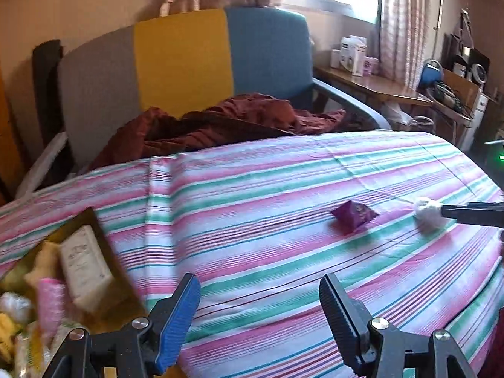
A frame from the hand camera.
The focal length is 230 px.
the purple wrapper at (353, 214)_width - 44mm
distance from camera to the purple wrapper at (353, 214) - 295mm
